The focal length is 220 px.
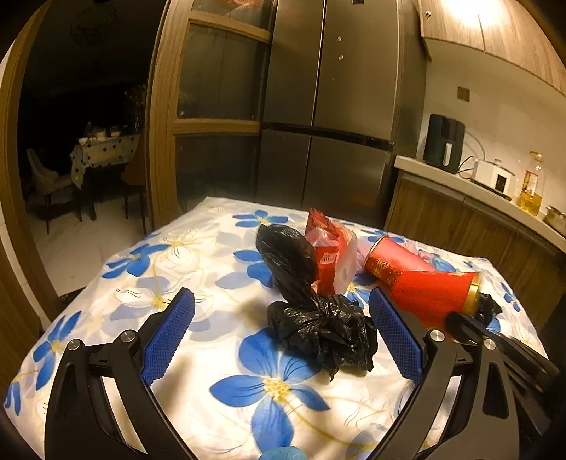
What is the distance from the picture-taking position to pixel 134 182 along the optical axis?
1.325 m

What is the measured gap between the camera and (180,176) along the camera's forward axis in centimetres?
98.1

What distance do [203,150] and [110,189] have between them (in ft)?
6.068

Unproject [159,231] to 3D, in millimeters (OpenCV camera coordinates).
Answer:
(-222, -1, 354)

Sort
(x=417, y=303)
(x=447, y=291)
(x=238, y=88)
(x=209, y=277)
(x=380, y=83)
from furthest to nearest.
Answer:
(x=238, y=88) > (x=380, y=83) > (x=209, y=277) > (x=417, y=303) > (x=447, y=291)

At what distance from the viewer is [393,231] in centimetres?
91.4

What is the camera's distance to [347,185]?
87.6cm

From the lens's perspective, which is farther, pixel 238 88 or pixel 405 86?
pixel 238 88

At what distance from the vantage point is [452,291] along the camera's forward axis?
136mm

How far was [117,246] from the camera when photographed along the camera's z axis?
1313mm

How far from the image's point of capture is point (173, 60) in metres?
0.654

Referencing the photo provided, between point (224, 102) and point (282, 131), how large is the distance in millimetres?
364

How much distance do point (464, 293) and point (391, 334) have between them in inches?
4.13

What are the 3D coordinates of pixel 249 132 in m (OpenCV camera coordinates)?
(-0.183, -0.563, 1.151)

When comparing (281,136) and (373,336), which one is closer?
(373,336)

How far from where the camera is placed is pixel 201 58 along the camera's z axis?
769 millimetres

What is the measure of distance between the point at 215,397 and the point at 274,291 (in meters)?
0.136

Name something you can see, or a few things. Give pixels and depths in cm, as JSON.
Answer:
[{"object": "flowered cloth", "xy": [198, 269], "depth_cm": 24.5}, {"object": "held cup", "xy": [428, 295], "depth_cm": 15.5}, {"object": "knotted black trash bag", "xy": [318, 329], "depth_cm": 15.5}]
